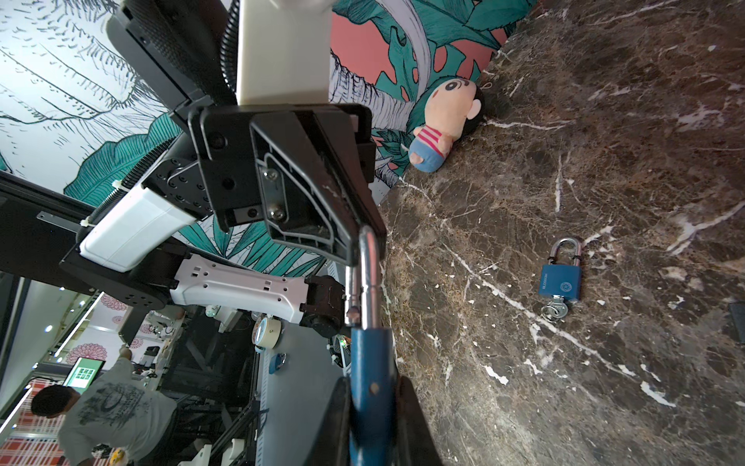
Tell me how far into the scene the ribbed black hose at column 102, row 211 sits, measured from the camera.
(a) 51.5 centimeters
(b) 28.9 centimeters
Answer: b
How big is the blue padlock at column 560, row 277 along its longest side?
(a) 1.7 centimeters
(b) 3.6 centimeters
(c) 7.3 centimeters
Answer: c
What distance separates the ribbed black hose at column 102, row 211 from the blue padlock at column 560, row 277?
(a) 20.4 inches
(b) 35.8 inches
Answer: a
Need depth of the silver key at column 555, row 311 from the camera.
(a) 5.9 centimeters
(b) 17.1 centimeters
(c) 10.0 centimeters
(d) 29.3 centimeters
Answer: d
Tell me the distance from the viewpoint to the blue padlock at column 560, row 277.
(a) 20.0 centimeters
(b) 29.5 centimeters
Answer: b
